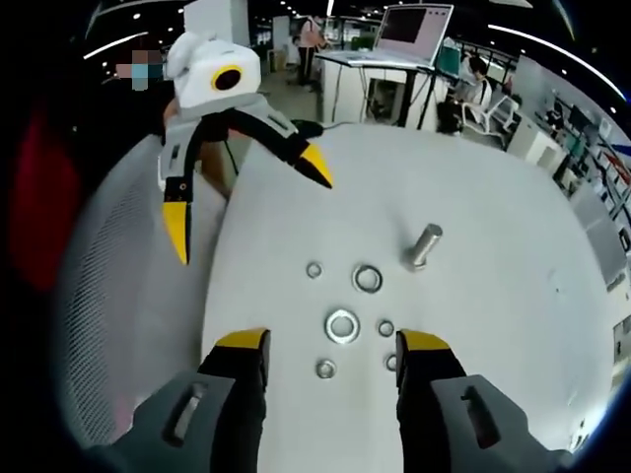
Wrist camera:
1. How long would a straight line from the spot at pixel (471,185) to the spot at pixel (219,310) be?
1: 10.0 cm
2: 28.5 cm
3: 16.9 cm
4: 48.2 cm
4
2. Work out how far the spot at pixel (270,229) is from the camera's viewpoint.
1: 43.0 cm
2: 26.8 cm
2
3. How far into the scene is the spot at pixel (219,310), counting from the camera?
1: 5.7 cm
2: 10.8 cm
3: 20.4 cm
3
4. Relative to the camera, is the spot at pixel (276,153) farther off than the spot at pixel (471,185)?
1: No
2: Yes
1
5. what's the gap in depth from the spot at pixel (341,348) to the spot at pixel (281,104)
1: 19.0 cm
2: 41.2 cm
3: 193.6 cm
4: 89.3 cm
3
